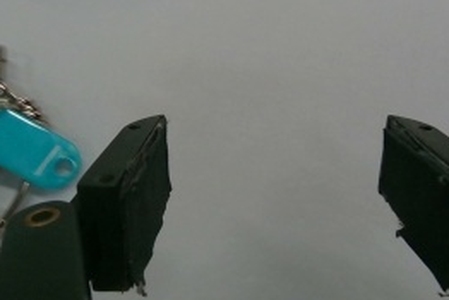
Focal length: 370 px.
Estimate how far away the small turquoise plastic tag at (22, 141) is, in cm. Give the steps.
Real size: about 2.2 cm
Opposite edges: (7, 171), (33, 122)
Size in pixels = sqrt((33 - 7)^2 + (171 - 122)^2) = 55 px
Depth = focal length * real size / size in pixels = 370 * 2.2 / 55 = 14.8 cm
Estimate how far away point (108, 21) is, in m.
0.214
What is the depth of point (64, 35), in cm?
20.7
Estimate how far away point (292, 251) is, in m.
0.146
